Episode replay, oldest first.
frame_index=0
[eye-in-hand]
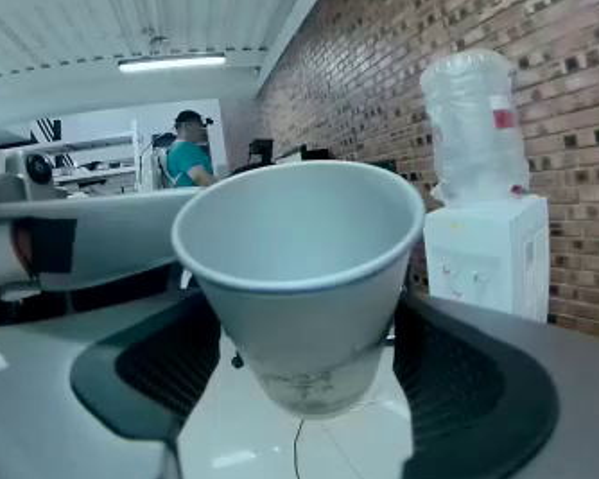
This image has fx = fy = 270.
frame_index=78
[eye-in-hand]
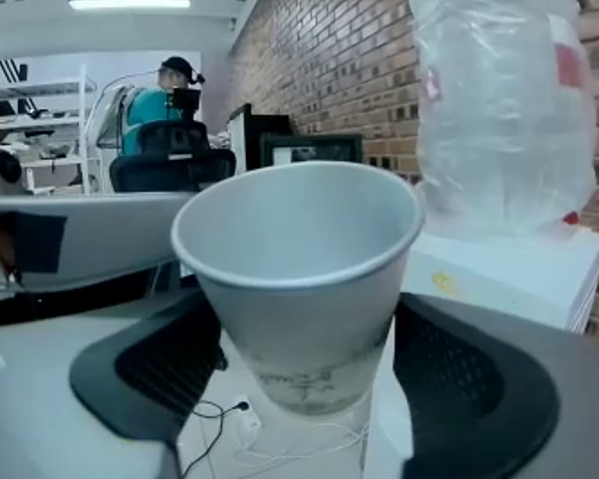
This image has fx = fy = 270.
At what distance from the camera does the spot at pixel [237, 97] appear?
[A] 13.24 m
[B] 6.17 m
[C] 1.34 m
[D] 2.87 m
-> D
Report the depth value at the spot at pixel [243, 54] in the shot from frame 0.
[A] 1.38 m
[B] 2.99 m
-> B
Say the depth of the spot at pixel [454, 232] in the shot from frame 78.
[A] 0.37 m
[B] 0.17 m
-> A
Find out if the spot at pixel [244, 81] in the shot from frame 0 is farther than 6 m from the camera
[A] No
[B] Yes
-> A
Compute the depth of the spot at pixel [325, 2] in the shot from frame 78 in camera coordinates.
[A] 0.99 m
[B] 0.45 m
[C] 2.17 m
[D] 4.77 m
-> A
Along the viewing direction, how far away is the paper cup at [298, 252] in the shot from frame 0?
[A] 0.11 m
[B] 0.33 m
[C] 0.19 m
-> A
